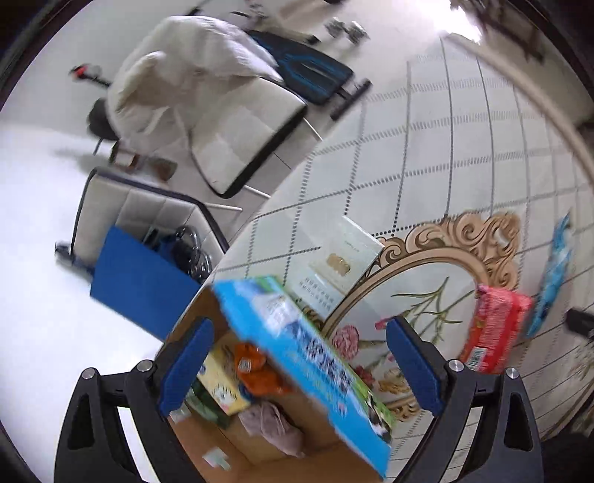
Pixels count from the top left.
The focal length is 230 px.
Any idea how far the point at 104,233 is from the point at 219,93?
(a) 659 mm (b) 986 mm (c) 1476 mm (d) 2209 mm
(a) 659 mm

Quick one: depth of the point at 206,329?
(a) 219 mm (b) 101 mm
(b) 101 mm

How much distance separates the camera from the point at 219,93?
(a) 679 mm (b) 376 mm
(a) 679 mm

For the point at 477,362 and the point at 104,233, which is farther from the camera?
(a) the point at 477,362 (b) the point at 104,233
(b) the point at 104,233

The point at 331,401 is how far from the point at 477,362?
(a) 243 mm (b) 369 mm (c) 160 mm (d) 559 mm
(c) 160 mm

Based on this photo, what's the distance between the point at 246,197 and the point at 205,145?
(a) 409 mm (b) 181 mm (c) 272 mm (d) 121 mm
(a) 409 mm

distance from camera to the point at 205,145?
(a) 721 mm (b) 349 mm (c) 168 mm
(a) 721 mm

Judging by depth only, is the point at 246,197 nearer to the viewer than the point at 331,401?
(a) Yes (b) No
(b) No

